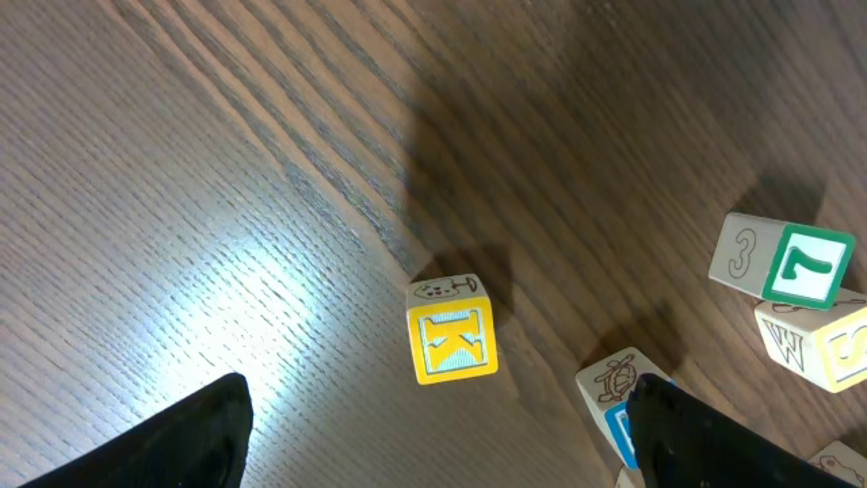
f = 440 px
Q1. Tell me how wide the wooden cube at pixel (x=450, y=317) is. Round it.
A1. 3 cm.

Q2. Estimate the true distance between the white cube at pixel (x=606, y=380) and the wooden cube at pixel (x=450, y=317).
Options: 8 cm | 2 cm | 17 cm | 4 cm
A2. 8 cm

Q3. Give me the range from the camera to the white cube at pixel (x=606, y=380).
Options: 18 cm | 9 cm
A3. 18 cm

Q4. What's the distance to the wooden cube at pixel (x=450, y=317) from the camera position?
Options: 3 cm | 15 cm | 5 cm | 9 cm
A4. 15 cm

